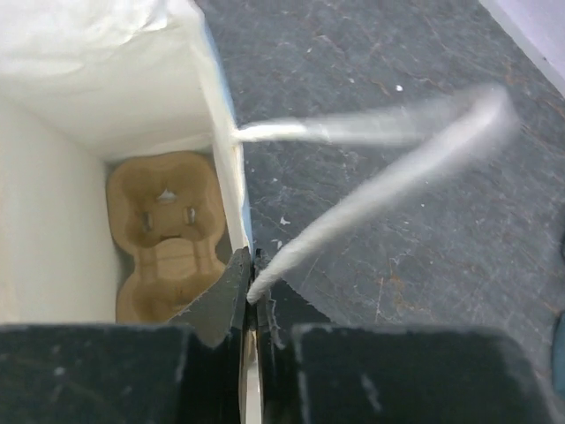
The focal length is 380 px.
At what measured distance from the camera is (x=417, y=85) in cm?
44.7

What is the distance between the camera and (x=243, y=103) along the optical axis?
0.42 m

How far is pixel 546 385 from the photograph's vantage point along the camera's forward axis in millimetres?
425

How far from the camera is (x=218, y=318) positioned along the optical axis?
0.262 feet

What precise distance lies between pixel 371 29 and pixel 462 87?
12.5cm

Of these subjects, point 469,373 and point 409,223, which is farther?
point 409,223

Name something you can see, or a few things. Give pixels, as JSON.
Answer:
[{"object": "brown cardboard cup carrier", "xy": [163, 229]}]

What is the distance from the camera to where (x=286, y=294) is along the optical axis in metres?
0.10

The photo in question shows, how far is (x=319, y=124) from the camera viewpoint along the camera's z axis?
1.404ft

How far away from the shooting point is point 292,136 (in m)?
0.42

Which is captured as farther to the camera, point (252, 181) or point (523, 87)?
point (523, 87)

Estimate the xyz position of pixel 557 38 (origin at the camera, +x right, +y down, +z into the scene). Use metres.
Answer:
(0.314, -0.199, 0.457)

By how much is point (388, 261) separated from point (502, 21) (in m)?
0.32

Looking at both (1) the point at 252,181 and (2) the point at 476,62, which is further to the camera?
(2) the point at 476,62

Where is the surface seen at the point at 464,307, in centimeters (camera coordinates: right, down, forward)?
(19.6, 10.4, 42.4)

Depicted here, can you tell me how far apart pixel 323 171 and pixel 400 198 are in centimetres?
9.0

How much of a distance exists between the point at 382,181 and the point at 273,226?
13.1 centimetres

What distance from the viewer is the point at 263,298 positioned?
96 mm
